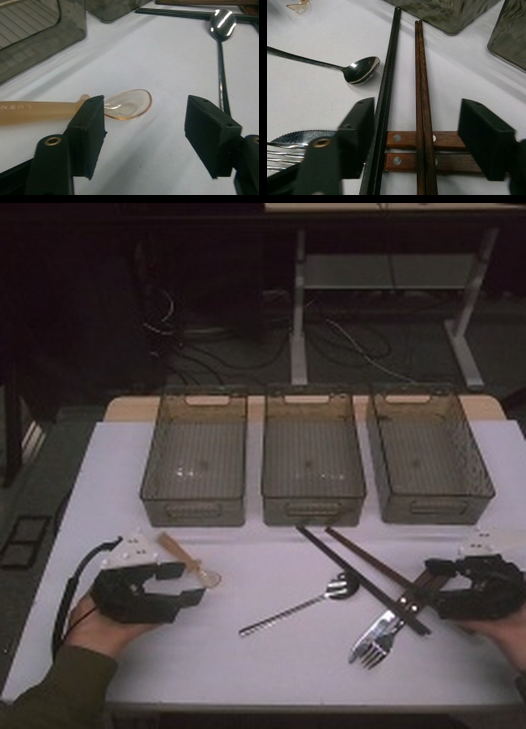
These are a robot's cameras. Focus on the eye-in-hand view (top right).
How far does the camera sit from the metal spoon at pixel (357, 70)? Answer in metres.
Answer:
It's roughly 0.184 metres from the lens.
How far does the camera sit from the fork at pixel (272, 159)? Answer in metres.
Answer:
It's roughly 0.154 metres from the lens.
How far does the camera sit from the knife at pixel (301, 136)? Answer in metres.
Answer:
It's roughly 0.159 metres from the lens.
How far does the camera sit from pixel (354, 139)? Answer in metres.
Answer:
It's roughly 0.070 metres from the lens.
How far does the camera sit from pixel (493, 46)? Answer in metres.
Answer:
It's roughly 0.176 metres from the lens.
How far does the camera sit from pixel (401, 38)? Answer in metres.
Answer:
It's roughly 0.216 metres from the lens.
